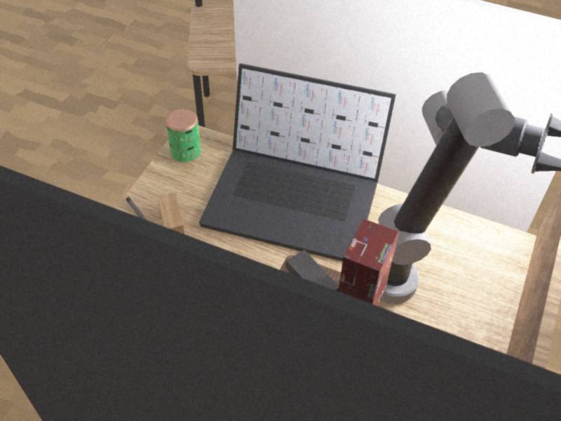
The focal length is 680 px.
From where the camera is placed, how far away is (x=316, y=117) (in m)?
1.559

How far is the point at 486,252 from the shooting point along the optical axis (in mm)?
1491

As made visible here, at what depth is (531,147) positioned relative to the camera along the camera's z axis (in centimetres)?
123.4

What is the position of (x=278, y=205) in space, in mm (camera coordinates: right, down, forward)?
(-4, -10, 1551)

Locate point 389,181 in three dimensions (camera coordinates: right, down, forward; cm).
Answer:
(32.9, -8.8, 206.5)

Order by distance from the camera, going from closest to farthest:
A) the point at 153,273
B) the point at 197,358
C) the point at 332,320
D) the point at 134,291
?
1. the point at 332,320
2. the point at 153,273
3. the point at 134,291
4. the point at 197,358

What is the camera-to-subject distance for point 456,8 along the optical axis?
1568mm

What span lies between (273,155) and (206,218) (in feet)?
0.786

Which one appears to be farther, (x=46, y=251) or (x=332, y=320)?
(x=46, y=251)

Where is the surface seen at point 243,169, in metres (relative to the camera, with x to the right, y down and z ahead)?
(-0.087, -0.097, 1.621)

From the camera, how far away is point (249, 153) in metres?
1.653

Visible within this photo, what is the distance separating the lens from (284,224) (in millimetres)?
1517

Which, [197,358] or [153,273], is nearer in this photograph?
[153,273]

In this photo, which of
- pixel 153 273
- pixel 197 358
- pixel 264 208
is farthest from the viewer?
pixel 264 208

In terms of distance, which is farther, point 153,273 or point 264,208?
point 264,208

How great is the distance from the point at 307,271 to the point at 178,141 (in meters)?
0.535

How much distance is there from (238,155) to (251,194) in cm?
12.9

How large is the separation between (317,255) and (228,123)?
61.14 inches

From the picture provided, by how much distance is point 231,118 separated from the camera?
2.943 metres

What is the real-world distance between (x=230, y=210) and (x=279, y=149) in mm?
200

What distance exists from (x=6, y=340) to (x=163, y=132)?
5.646 feet

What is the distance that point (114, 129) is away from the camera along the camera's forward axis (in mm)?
2891

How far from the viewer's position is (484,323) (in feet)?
4.518
